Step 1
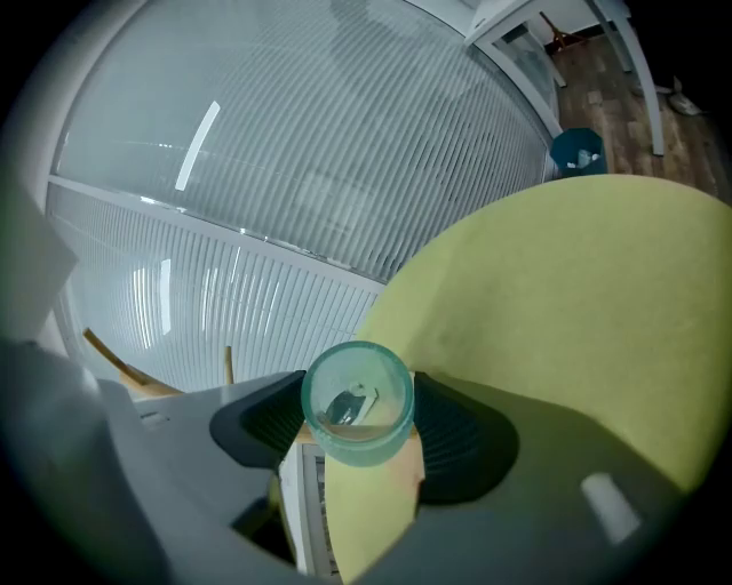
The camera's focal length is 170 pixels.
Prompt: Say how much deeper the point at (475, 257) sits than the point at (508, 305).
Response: 5.5 centimetres, approximately.

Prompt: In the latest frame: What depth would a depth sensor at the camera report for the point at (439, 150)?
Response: Depth: 38.3 centimetres.

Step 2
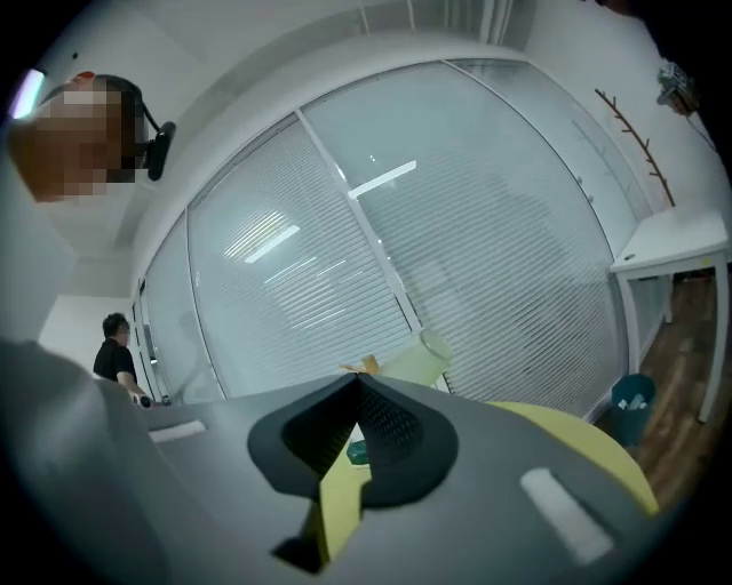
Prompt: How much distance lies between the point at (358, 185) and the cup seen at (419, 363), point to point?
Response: I'd say 67.7 centimetres.

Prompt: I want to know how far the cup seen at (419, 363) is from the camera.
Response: Depth: 29.4 centimetres.

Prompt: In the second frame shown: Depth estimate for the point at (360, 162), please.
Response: The point at (360, 162) sits about 64.8 centimetres away.

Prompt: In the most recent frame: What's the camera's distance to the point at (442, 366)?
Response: Somewhere near 30.9 centimetres.

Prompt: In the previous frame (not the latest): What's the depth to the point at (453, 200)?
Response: 44.4 centimetres, roughly.

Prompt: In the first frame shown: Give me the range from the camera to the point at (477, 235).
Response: 20.5 centimetres.

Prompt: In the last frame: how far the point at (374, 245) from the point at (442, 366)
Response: approx 43.6 centimetres

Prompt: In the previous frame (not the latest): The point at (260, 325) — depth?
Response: Approximately 44.5 centimetres.

